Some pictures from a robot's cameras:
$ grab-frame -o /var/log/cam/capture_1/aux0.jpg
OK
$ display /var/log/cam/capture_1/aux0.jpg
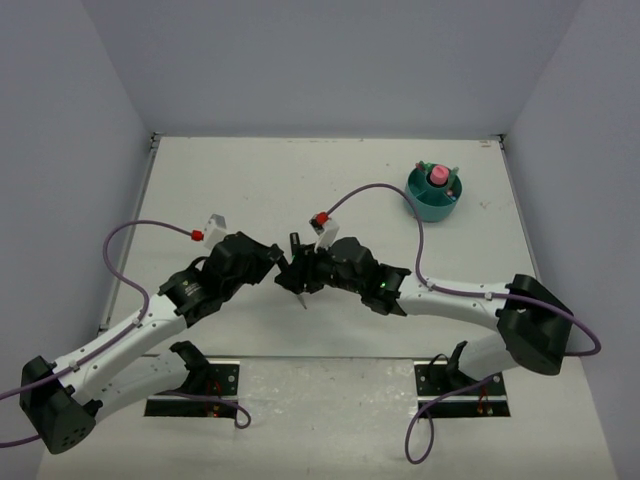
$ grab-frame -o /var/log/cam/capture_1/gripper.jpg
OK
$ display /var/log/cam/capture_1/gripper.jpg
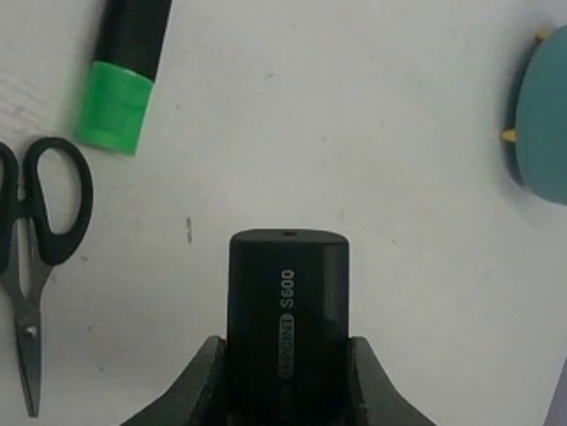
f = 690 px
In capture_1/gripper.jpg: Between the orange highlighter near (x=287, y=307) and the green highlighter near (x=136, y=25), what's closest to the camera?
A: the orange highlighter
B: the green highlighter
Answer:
A: the orange highlighter
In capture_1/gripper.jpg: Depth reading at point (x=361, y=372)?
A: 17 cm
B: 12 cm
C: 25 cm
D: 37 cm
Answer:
B: 12 cm
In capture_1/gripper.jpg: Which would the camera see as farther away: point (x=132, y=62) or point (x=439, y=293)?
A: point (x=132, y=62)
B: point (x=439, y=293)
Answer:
B: point (x=439, y=293)
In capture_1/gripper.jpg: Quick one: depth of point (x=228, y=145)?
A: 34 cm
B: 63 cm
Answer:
A: 34 cm
